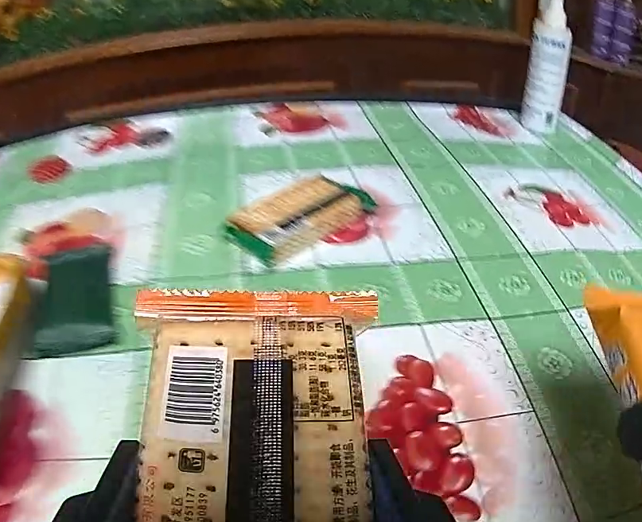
Question: If I'm looking through this camera, how far away is the spot at pixel [205, 163]? Use a full sentence.
Answer: The camera depth at the spot at pixel [205, 163] is 42.3 centimetres.

Question: Determine whether the spot at pixel [173, 261] or the spot at pixel [131, 356] is closer to the camera. Use a full sentence.
Answer: Comparing the spot at pixel [173, 261] and the spot at pixel [131, 356], the smaller distance from the camera belongs to the spot at pixel [131, 356].

Question: From where this photo was taken, how far away is the spot at pixel [617, 472]? Use a full sentence.
Answer: From where the picture was taken, the spot at pixel [617, 472] is about 19.4 centimetres away.

Question: distance from the spot at pixel [250, 447] to the spot at pixel [416, 418]? Use a full sentence.
Answer: The straight-line distance between the spot at pixel [250, 447] and the spot at pixel [416, 418] is 13.5 centimetres.

Question: Could you estimate how far the spot at pixel [601, 375] is from the camera? Use a full sentence.
Answer: From the lens, the spot at pixel [601, 375] is about 24.4 centimetres away.

Question: Tell me the distance between the spot at pixel [205, 163] and the spot at pixel [601, 375]. Use a full sentence.
Answer: The spot at pixel [205, 163] and the spot at pixel [601, 375] are 35.1 centimetres apart.

